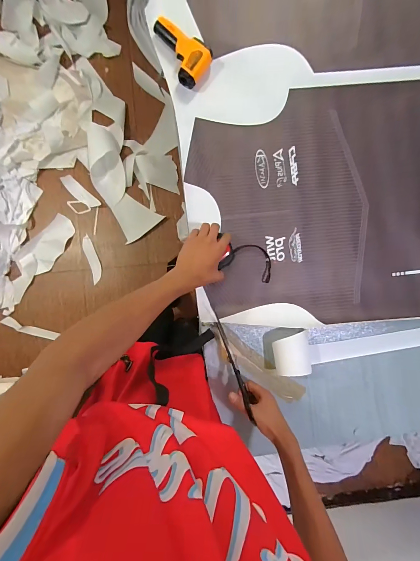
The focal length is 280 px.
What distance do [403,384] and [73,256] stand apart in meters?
1.316

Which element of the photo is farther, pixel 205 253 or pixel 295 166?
pixel 295 166

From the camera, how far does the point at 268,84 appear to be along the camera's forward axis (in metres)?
0.636

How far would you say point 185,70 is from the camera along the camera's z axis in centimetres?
59.1

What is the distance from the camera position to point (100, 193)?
1.290 m

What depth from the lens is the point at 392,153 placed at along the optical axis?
0.640 m

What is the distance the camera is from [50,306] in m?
1.292

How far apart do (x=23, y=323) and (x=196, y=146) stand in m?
1.205

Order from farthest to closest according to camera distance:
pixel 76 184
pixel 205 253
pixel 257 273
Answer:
pixel 76 184 > pixel 257 273 > pixel 205 253

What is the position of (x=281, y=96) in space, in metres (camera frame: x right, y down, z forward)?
(0.163, -0.420, 0.635)

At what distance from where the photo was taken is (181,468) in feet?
0.879

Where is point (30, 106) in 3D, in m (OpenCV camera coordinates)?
(-0.816, -0.789, 1.260)

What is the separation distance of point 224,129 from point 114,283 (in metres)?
0.904

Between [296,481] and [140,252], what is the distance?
1.095 m

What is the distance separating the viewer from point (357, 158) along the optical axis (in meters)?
0.657

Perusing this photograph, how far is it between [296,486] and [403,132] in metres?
0.765

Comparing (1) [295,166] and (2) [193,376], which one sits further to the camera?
(1) [295,166]

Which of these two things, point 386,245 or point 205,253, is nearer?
point 205,253

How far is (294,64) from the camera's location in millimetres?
631

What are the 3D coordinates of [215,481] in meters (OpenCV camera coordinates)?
(0.006, 0.199, 0.276)

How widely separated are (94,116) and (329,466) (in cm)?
198.9

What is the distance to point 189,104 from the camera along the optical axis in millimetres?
622

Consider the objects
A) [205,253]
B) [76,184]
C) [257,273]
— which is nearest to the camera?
[205,253]
